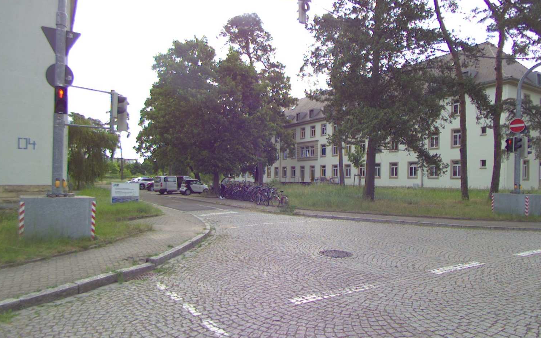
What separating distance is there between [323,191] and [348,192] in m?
2.32

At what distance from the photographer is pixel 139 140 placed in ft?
182

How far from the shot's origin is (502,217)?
1477 cm

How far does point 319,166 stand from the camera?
62541 mm

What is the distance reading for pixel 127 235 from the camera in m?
8.52

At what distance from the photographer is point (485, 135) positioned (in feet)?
129

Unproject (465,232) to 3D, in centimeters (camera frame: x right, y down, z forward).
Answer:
(568, 179, 1043)

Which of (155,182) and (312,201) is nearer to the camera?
(312,201)

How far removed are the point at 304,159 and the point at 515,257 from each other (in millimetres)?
59064

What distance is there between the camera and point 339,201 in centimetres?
1862

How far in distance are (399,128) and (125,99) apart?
12335 millimetres

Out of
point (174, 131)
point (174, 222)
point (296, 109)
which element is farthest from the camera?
point (296, 109)

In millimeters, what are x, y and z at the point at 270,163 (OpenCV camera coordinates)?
(34, -1111, 75635)

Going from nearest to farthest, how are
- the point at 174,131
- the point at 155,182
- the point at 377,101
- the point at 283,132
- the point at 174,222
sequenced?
the point at 174,222 → the point at 377,101 → the point at 174,131 → the point at 155,182 → the point at 283,132

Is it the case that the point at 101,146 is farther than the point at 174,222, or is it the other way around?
the point at 101,146

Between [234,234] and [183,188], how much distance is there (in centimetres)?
2611

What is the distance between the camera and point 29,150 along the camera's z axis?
50.4 feet

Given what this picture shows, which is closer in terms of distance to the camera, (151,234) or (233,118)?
(151,234)

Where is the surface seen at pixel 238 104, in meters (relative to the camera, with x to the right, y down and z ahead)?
(-2.68, -5.19, 29.92)

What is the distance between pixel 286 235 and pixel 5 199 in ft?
41.9

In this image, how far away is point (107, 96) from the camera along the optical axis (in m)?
8.77

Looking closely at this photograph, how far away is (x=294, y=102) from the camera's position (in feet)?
211

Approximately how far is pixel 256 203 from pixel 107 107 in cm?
1219
